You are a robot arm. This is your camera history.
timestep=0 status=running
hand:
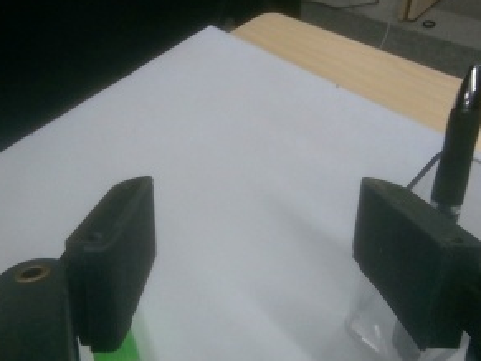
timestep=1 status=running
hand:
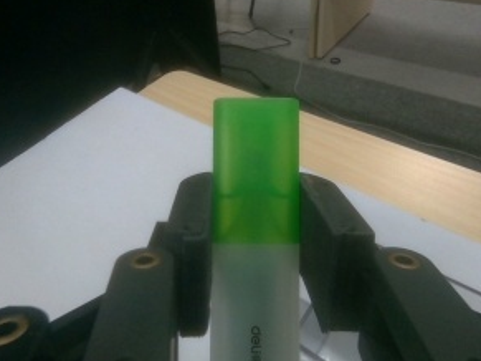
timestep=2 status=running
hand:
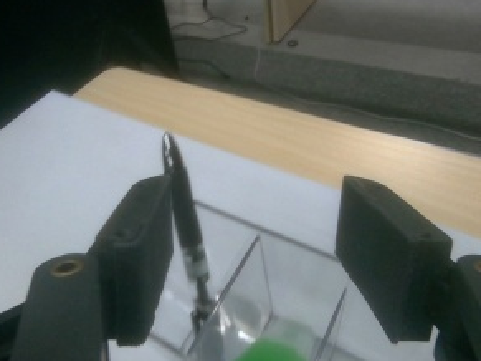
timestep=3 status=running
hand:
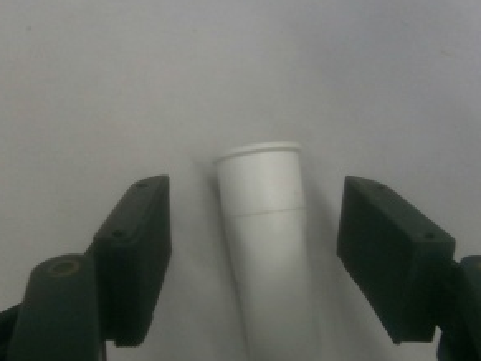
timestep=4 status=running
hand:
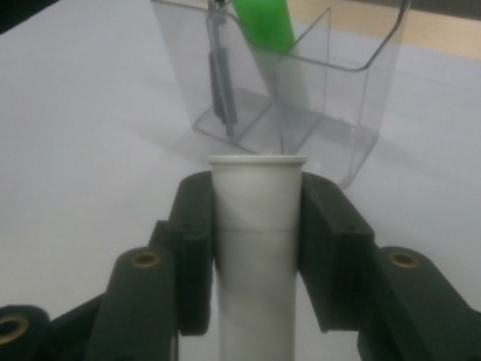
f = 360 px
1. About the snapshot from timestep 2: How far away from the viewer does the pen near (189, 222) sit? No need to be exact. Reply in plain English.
The z-distance from the camera to the pen near (189, 222) is 169 mm.
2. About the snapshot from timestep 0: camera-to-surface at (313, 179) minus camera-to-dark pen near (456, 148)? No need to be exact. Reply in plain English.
Seen from the camera, the surface at (313, 179) lies further off than the dark pen near (456, 148) by about 144 mm.
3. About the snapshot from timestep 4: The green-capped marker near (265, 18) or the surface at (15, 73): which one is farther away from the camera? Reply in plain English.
Comparing the green-capped marker near (265, 18) with the surface at (15, 73), the object at greater depth is the surface at (15, 73).
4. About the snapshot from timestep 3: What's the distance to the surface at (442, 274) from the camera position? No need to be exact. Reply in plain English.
In camera coordinates, the surface at (442, 274) has a depth of 69 mm.
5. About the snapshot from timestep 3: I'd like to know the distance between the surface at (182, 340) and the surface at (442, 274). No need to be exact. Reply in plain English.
The actual distance between the surface at (182, 340) and the surface at (442, 274) is close to 82 mm.
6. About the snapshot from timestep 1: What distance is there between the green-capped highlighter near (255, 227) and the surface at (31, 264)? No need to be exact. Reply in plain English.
The green-capped highlighter near (255, 227) and the surface at (31, 264) sit about 300 mm from each other.
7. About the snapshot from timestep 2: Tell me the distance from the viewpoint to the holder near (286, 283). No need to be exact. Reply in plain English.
Measured from the camera, the holder near (286, 283) is 181 mm away.
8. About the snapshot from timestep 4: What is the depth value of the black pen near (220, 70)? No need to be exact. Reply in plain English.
The black pen near (220, 70) appears at a camera distance of 210 mm.
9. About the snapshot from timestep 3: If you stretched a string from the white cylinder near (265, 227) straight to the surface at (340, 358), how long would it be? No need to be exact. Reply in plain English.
The distance from the white cylinder near (265, 227) to the surface at (340, 358) is 55 mm.
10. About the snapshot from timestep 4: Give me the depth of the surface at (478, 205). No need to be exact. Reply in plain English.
In camera coordinates, the surface at (478, 205) has a depth of 211 mm.
